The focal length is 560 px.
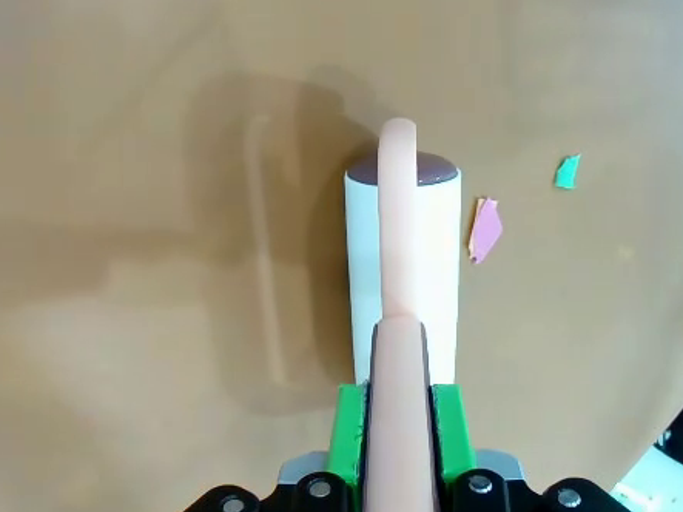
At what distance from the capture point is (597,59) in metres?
0.300

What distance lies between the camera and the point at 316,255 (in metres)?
0.215

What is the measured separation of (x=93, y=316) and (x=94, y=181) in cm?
4.3

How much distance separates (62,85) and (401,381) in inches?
4.87

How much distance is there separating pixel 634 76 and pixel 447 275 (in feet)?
0.842

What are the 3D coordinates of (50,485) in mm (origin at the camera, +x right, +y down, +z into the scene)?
(-105, 79, 168)

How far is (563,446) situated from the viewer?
434 millimetres

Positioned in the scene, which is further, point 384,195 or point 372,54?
point 372,54

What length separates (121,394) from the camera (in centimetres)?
17.9

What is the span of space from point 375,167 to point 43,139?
112 mm

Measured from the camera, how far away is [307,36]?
185mm

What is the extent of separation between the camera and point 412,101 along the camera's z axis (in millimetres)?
222

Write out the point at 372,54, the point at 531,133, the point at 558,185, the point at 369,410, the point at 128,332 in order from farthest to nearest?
the point at 558,185
the point at 531,133
the point at 372,54
the point at 128,332
the point at 369,410

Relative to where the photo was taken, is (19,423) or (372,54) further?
(372,54)

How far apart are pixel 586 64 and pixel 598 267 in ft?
0.499

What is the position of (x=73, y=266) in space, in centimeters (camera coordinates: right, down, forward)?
(-8.2, 0.3, 15.8)

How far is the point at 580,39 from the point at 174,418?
28.5cm

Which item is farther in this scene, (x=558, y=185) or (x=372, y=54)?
(x=558, y=185)

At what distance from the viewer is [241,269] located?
7.72 inches

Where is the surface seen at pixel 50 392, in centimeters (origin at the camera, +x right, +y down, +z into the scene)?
(-9.6, 4.3, 16.2)

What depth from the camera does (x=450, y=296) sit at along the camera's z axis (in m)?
0.196

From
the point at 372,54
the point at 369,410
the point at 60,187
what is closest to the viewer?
the point at 369,410

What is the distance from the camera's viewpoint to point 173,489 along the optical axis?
0.203 meters
